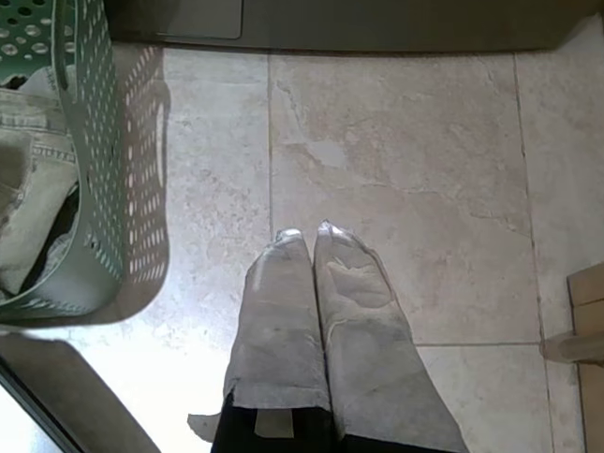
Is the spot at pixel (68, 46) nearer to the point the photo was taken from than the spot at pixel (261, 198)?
Yes
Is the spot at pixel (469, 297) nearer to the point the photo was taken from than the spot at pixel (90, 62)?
No
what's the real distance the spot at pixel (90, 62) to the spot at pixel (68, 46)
Roughly 4.7 cm
